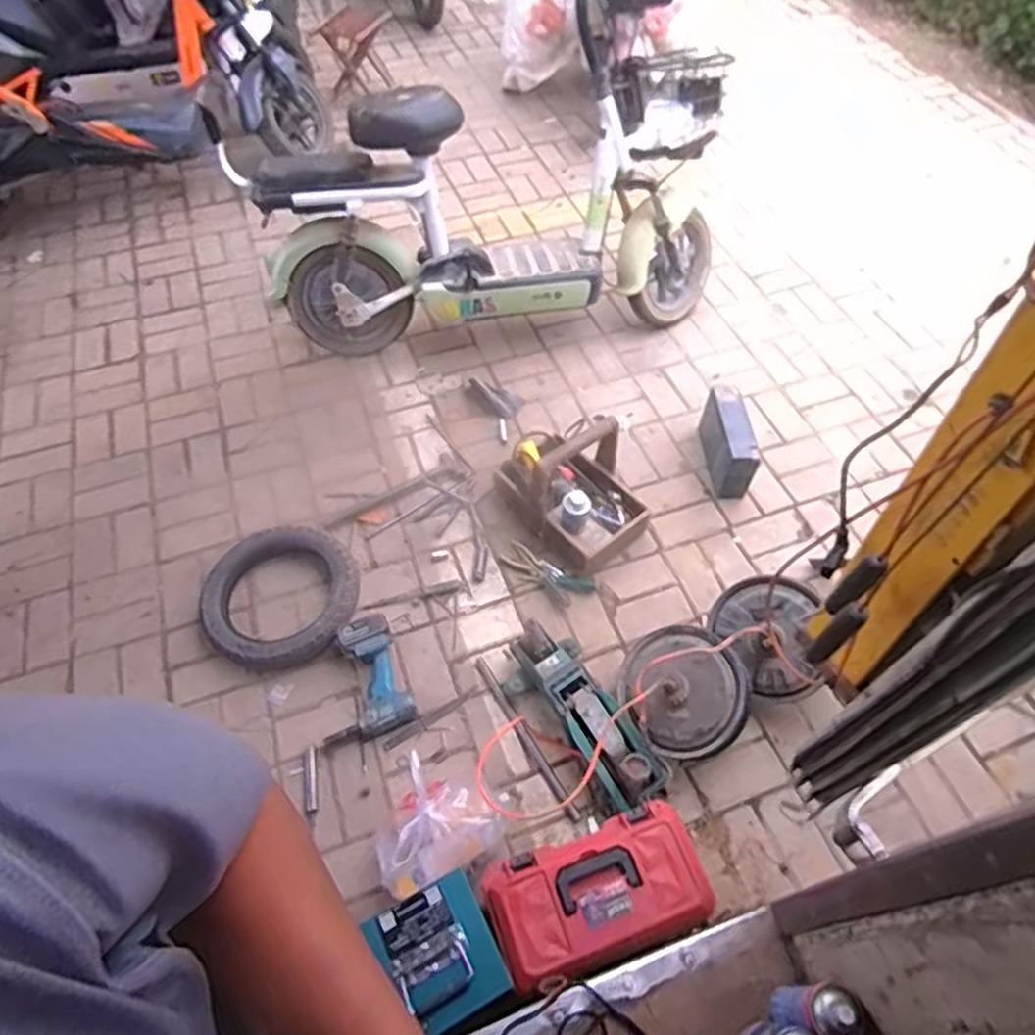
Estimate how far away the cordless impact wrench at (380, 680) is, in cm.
144.3
